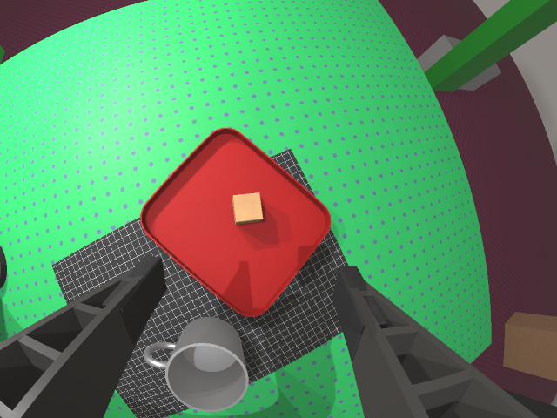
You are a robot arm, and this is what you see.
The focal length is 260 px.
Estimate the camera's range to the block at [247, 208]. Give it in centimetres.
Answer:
Roughly 32.9 centimetres.
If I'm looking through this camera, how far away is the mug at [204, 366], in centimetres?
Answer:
Close to 31.6 centimetres.
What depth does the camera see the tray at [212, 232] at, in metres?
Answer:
Roughly 0.349 metres from the viewpoint.
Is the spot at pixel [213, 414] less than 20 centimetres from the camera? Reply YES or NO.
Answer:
NO
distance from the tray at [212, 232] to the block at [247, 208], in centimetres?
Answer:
Around 6.5 centimetres, point to point.
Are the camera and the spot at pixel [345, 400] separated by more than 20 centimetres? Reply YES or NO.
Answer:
YES
